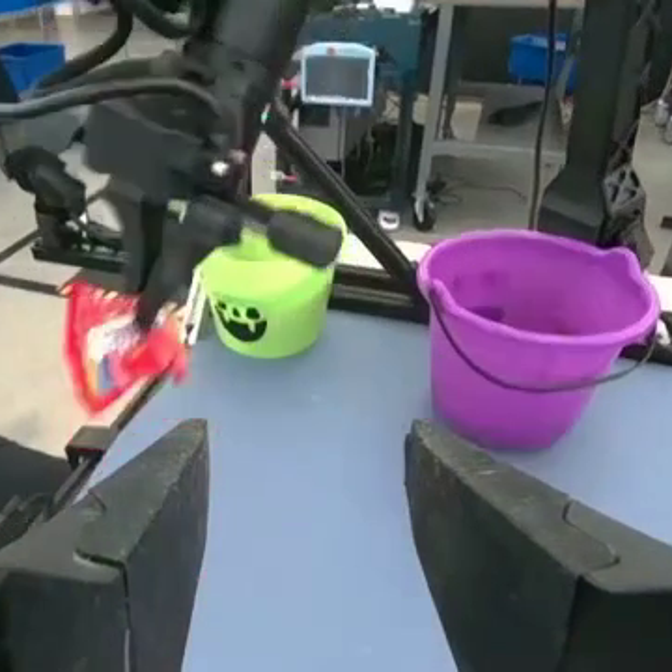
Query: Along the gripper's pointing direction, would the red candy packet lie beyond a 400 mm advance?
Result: no
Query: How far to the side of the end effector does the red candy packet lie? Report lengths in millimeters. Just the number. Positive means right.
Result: -88
